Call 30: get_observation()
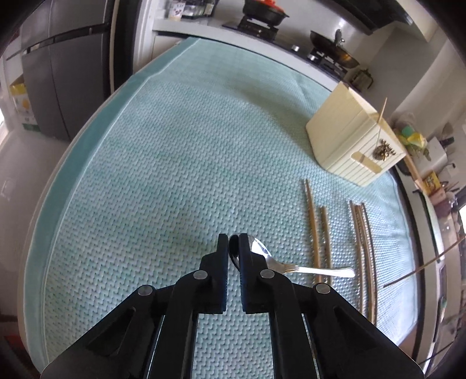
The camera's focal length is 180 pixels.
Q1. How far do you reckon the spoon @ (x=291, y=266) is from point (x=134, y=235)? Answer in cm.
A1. 15.6 cm

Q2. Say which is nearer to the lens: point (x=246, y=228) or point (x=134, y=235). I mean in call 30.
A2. point (x=134, y=235)

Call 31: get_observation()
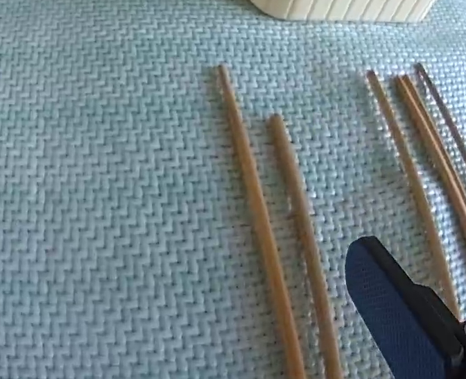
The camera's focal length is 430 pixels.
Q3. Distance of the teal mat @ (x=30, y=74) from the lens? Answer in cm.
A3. 21.3 cm

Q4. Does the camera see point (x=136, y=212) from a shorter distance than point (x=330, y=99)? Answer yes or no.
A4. yes

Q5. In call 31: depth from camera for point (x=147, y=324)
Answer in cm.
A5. 17.4 cm

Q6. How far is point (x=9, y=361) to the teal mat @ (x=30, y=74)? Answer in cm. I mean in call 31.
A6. 15.3 cm

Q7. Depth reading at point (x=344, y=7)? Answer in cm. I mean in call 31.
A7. 26.9 cm

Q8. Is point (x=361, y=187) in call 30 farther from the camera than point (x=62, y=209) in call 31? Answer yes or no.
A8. yes

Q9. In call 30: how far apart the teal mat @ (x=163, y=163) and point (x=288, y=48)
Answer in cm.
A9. 83.6 cm

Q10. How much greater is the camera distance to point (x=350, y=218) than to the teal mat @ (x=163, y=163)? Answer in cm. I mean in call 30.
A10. 5.8 cm

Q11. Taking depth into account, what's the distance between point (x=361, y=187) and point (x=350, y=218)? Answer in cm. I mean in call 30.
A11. 11.7 cm

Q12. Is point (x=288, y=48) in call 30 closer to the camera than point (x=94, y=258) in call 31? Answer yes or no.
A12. no

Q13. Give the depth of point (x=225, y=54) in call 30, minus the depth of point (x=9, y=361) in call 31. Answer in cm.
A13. 27.1 cm

